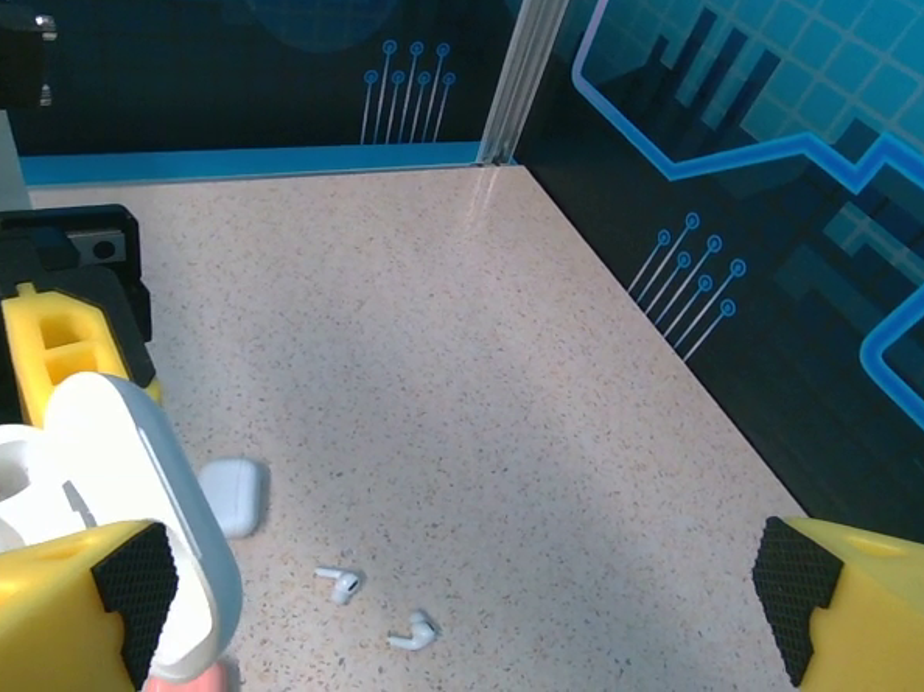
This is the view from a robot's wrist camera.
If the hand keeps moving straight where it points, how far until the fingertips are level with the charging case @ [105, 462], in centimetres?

2.1 cm along the approach axis.

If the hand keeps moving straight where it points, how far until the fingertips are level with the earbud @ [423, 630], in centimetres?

20.8 cm along the approach axis.

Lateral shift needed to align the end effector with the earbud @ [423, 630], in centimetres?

About 2.3 cm left, I think.

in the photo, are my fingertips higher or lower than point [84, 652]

The fingertips are higher in the photo.

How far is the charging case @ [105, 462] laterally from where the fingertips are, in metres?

Probably 0.066 m left.

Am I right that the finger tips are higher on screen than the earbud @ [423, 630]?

Yes.

